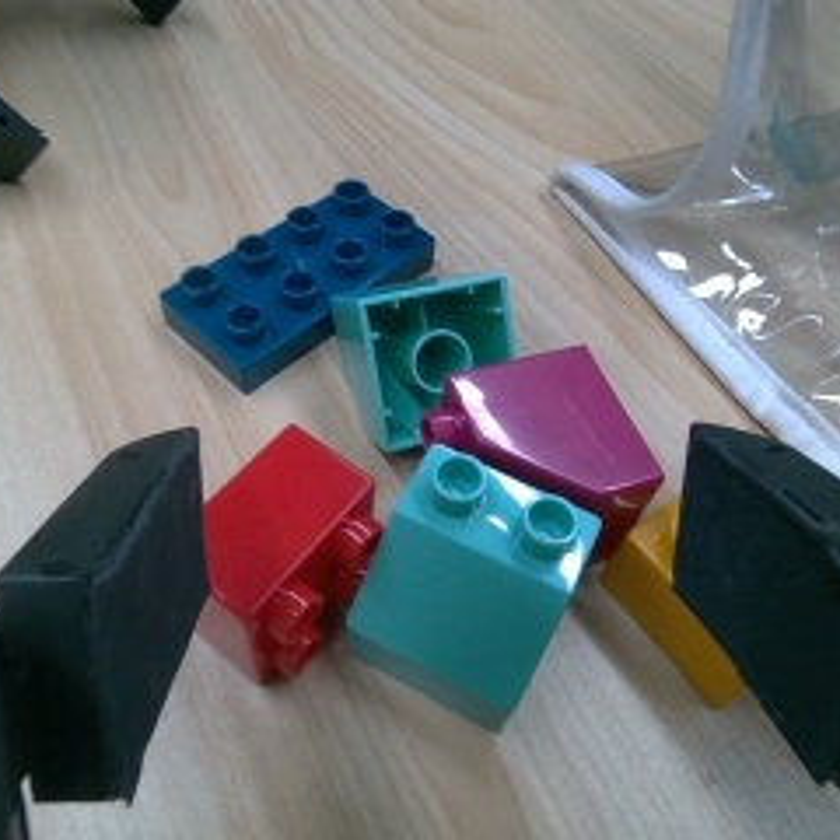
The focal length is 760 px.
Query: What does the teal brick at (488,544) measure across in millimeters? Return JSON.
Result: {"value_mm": 30}
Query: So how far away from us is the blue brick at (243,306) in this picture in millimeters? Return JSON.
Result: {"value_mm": 171}
